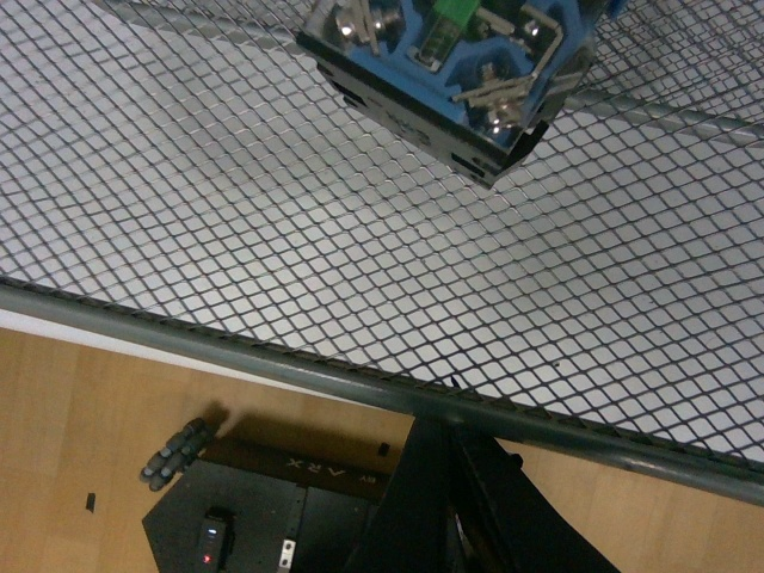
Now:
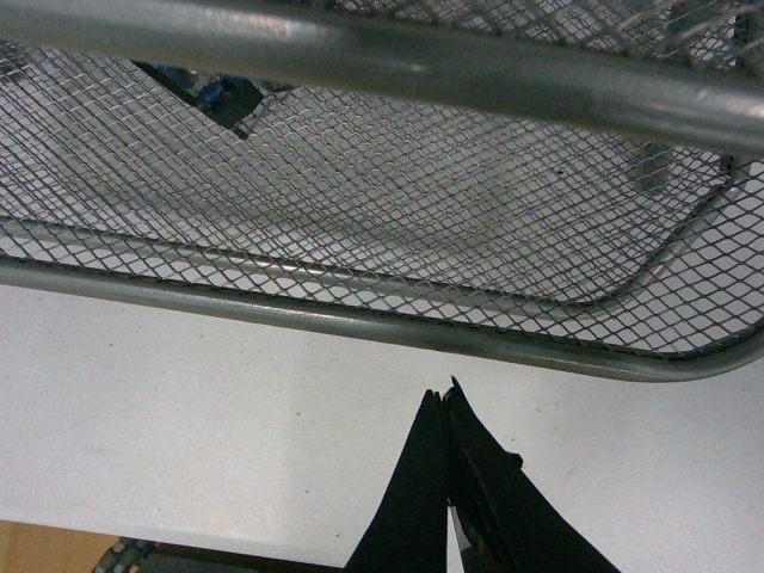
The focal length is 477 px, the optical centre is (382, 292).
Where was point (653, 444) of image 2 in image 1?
out of view
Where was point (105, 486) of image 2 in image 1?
hidden
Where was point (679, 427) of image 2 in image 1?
out of view
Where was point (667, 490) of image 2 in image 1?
out of view
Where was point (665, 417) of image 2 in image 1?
out of view
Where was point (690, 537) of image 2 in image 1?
out of view
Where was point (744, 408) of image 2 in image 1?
out of view
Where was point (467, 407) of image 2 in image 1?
on the gripper
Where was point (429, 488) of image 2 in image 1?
on the gripper
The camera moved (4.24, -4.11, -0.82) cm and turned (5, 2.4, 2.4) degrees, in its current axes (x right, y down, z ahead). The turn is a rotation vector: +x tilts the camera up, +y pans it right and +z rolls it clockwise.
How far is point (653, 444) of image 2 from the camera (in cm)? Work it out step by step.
Match in image 1: out of view, so can't triangulate
Depth by eye ≈ 18.9 cm
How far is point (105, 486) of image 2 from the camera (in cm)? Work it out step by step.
Match in image 1: hidden, so can't triangulate
Depth by eye ≈ 19.9 cm
